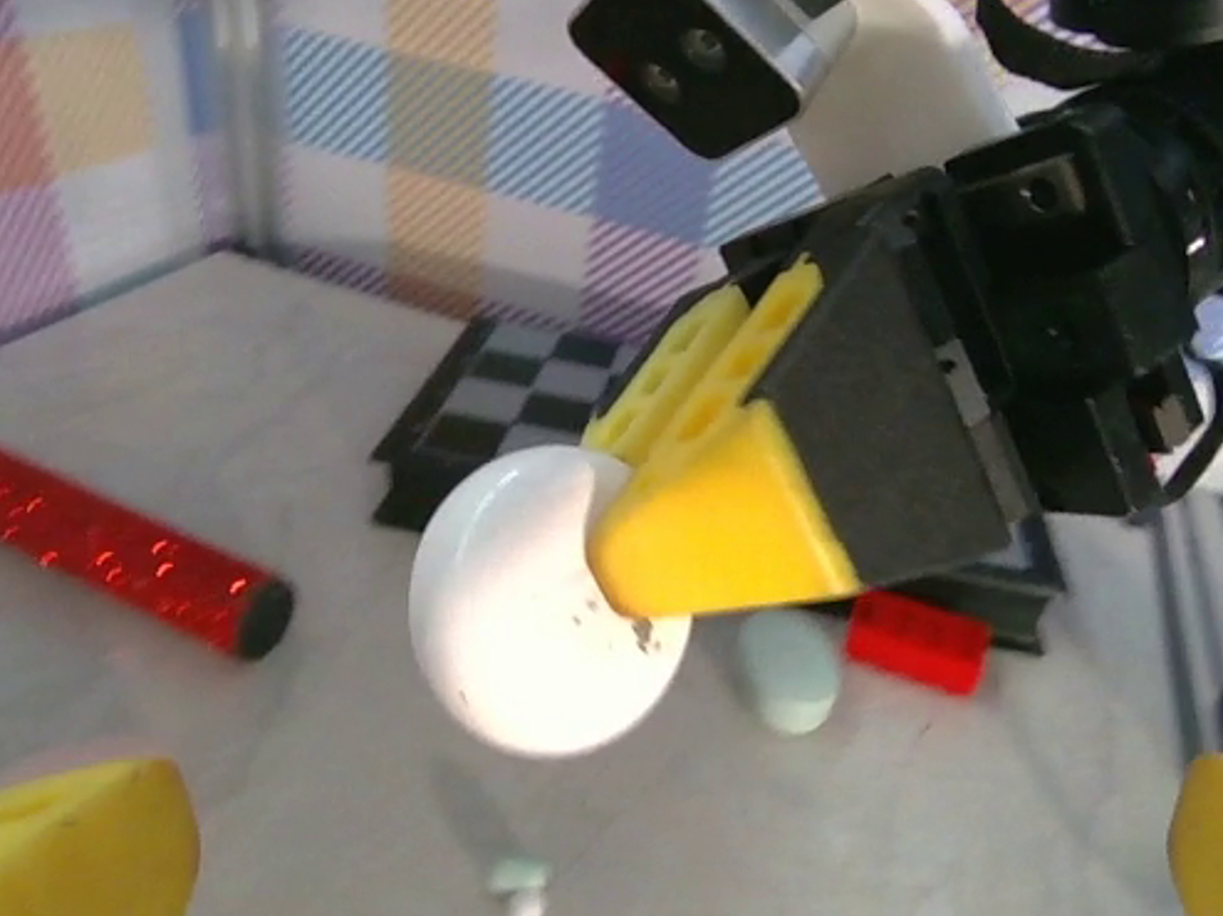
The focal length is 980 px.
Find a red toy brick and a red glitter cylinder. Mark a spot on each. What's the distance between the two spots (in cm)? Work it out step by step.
Red toy brick: at (922, 642), depth ≈ 46.2 cm
Red glitter cylinder: at (174, 578), depth ≈ 41.2 cm
Difference across the image ≈ 33.3 cm
Depth difference = 46.2 − 41.2 = 5.0 cm
Distance = √(difference across the image² + depth difference²) = √(33.3² + 5.0²) = 33.7 cm
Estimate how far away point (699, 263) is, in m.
0.719
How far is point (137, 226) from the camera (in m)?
0.712
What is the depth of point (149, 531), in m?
0.424
